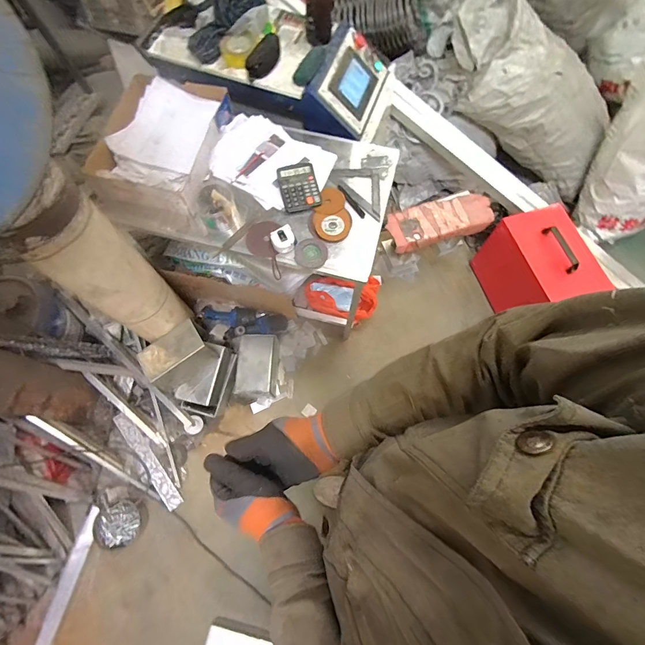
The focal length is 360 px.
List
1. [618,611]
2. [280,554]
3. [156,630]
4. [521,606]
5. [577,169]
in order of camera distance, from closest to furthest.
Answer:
[618,611], [521,606], [280,554], [156,630], [577,169]

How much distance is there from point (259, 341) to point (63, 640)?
120.4cm

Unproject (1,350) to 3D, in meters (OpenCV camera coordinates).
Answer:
(-0.915, 0.080, 1.029)

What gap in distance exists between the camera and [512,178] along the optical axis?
1.537 m

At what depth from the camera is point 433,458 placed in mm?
279

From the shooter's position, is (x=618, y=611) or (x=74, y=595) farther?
(x=74, y=595)

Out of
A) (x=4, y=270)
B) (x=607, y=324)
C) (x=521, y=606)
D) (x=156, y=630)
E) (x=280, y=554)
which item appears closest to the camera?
(x=521, y=606)

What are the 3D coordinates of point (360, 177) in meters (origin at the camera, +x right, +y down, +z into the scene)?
(0.118, -0.450, 1.125)

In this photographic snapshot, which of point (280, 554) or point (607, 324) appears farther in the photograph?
point (280, 554)

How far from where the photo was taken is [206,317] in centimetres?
150.5

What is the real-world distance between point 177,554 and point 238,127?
149.4 centimetres

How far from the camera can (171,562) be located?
1304 millimetres

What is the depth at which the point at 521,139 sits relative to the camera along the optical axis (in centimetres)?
155.8

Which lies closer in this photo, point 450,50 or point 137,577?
point 137,577

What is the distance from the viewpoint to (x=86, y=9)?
1.849m

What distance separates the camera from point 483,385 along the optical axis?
372 millimetres

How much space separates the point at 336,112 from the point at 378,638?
126.6 cm

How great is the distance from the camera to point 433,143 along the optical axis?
1.541 m

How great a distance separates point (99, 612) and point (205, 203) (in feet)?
4.706

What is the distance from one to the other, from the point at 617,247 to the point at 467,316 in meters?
0.757

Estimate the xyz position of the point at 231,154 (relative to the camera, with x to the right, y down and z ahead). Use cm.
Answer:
(-28.3, -52.3, 112.5)

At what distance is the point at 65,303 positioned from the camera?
4.422 feet

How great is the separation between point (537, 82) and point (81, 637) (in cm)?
262.7
